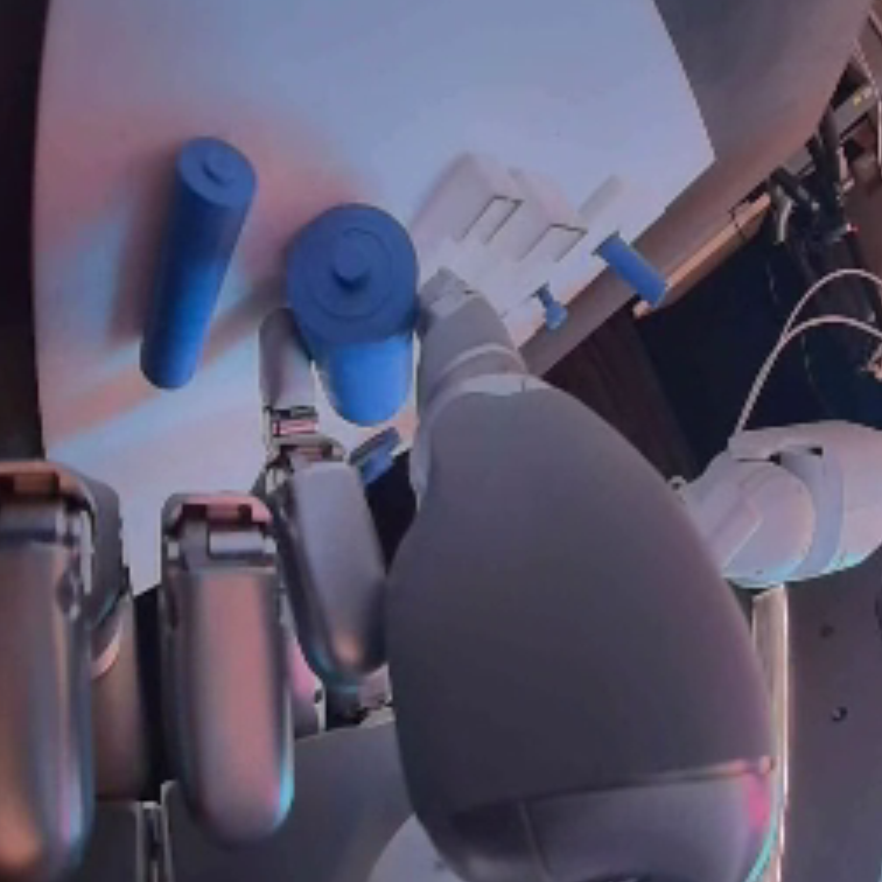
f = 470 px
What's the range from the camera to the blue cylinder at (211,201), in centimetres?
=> 6.8 centimetres.
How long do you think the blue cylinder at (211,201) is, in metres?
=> 0.046 metres.
